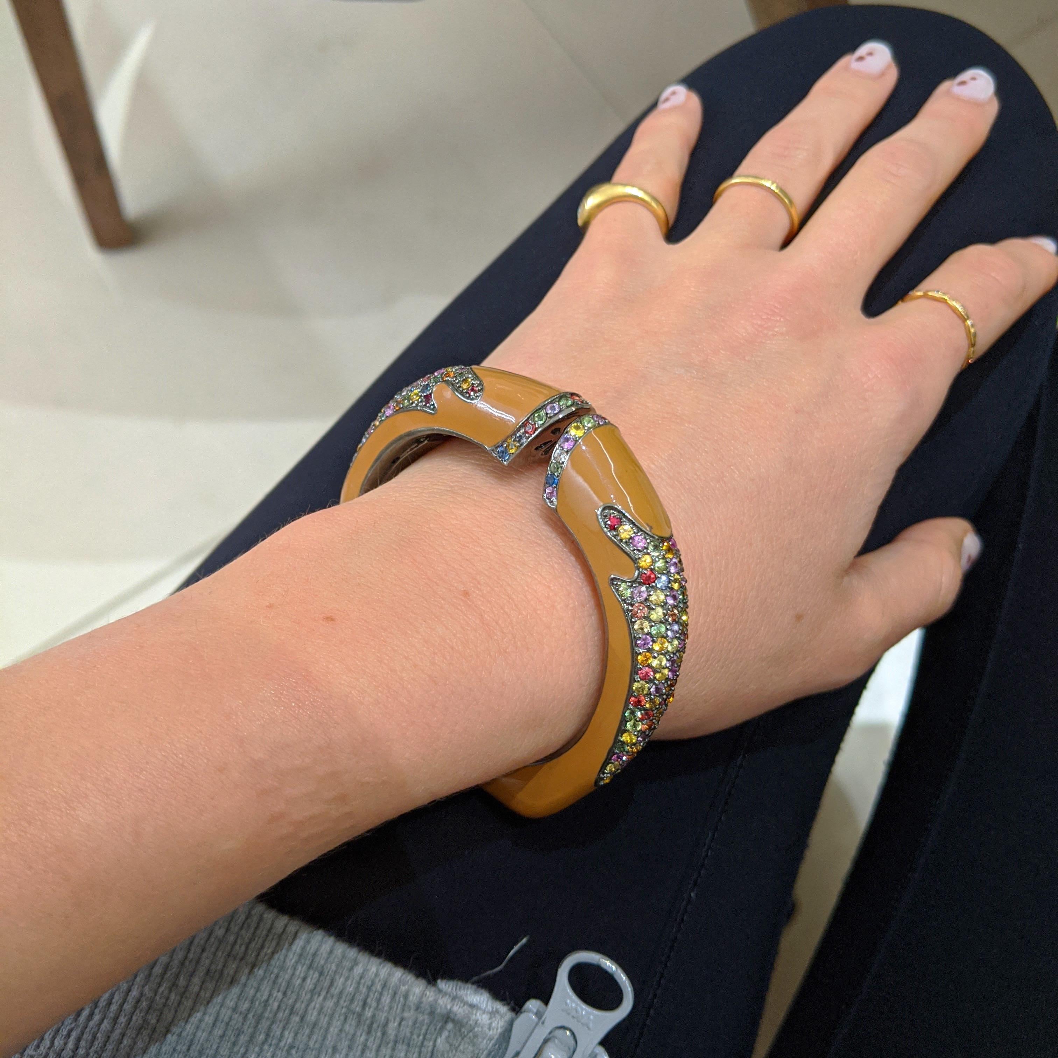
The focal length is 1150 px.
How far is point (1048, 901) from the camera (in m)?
0.215
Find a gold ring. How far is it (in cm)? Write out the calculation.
Location: (618, 195)
Edges: (581, 201), (663, 206)
Size in pixels = √((663 − 581)² + (206 − 201)²) = 82 px
Actual size ≈ 1.7 cm
Depth = focal length × actual size ÷ size in pixels = 1150 × 1.7 ÷ 82 = 23.8 cm
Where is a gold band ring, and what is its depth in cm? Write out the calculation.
Location: (770, 188)
Edges: (728, 177), (800, 219)
Size in pixels = √((800 − 728)² + (219 − 177)²) = 83 px
Actual size ≈ 1.7 cm
Depth = focal length × actual size ÷ size in pixels = 1150 × 1.7 ÷ 83 = 23.6 cm
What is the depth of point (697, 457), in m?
0.206
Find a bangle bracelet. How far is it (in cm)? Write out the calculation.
Location: (599, 532)
Edges: (478, 367), (647, 739)
Size in pixels = √((647 − 478)² + (739 − 367)²) = 409 px
Actual size ≈ 6.4 cm
Depth = focal length × actual size ÷ size in pixels = 1150 × 6.4 ÷ 409 = 18.0 cm
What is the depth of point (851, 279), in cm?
23.0
